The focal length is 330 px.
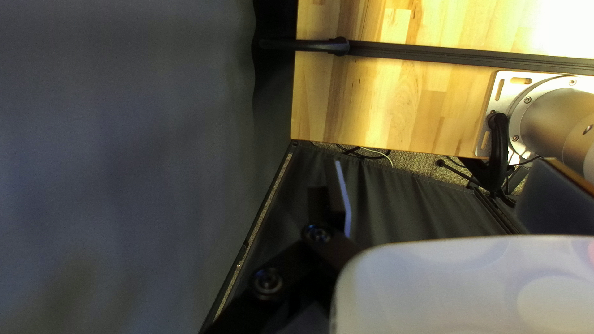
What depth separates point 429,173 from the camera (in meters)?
1.20

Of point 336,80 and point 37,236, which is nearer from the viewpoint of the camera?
point 37,236

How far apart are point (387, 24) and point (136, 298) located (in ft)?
1.55

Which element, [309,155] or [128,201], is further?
[309,155]

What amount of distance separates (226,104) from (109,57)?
0.826 feet

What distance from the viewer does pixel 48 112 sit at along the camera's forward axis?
0.24 meters

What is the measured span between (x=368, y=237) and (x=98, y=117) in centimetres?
70.4

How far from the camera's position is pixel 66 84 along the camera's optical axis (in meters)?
0.25

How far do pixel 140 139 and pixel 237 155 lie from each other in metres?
0.27

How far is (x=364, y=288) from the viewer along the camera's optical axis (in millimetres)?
69

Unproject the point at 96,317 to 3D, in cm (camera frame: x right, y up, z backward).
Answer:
(-19.3, -14.0, -31.7)

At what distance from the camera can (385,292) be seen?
0.223 feet

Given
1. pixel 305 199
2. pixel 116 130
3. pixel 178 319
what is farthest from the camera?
pixel 305 199

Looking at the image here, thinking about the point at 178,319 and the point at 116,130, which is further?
the point at 178,319

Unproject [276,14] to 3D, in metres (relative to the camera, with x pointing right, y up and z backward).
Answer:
(-0.034, 0.271, -0.566)

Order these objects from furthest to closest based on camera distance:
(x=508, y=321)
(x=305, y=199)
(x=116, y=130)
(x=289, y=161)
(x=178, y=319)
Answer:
1. (x=289, y=161)
2. (x=305, y=199)
3. (x=178, y=319)
4. (x=116, y=130)
5. (x=508, y=321)

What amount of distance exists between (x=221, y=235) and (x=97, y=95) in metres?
0.37

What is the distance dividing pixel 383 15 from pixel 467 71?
14.2cm

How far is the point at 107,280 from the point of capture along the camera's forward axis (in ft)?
1.06

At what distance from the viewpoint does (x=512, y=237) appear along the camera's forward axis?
3.11 inches

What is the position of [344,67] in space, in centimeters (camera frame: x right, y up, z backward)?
(7.1, 15.4, -48.3)

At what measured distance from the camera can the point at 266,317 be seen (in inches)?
3.40

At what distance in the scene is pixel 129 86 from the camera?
31.5 cm
